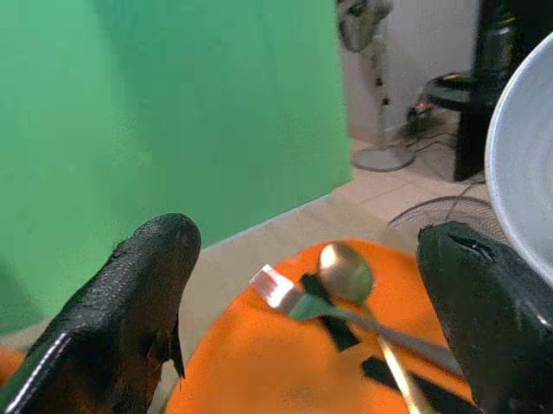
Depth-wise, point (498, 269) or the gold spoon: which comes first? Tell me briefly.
Should be point (498, 269).
